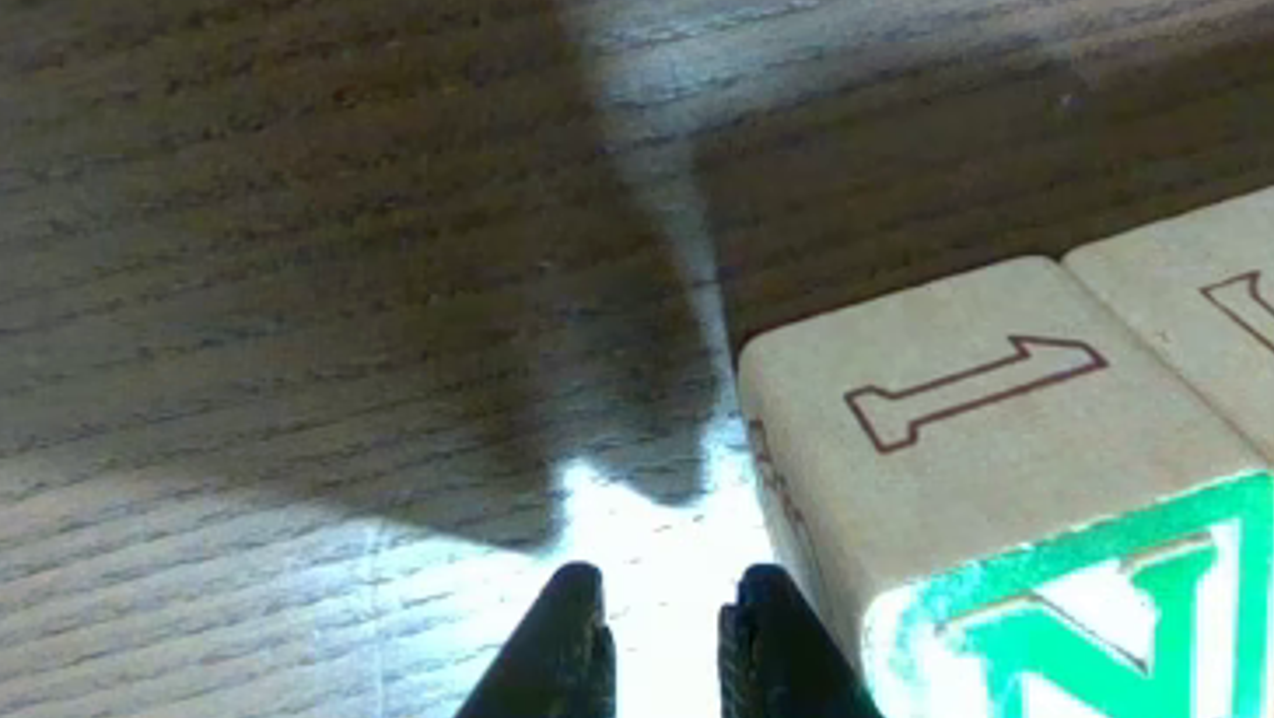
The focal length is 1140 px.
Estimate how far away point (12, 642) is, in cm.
9.4
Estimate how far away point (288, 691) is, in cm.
10.3
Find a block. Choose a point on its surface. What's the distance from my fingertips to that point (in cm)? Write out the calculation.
Where the fingertips would meet: pixel (647, 628), depth ≈ 9.5 cm
Block: pixel (1020, 502), depth ≈ 7.5 cm
Forward = object depth − fingertip depth = 7.5 − 9.5 = -2.0 cm
Right of the fingertips ≈ 2.5 cm
Down from the fingertips ≈ -1.5 cm
Straight-line distance = √(forward² + right² + down²) = √((-2.0)² + 2.5² + (-1.5)²) = 3.5 cm
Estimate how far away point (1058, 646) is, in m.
0.076
